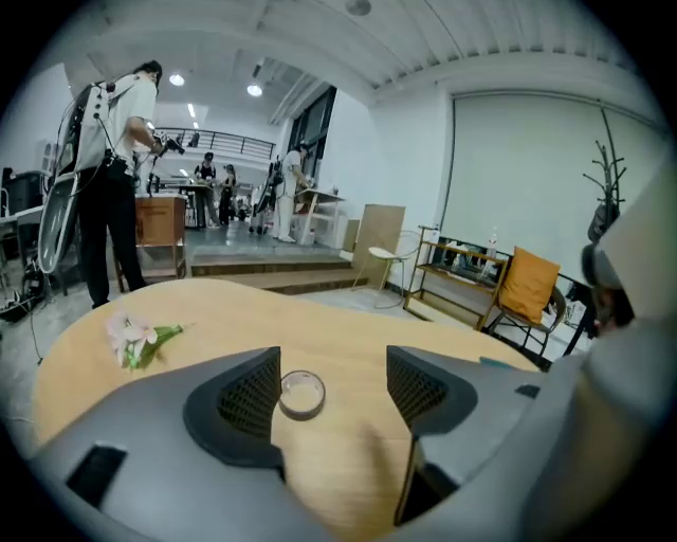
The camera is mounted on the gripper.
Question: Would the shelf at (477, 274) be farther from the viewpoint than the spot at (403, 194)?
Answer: No.

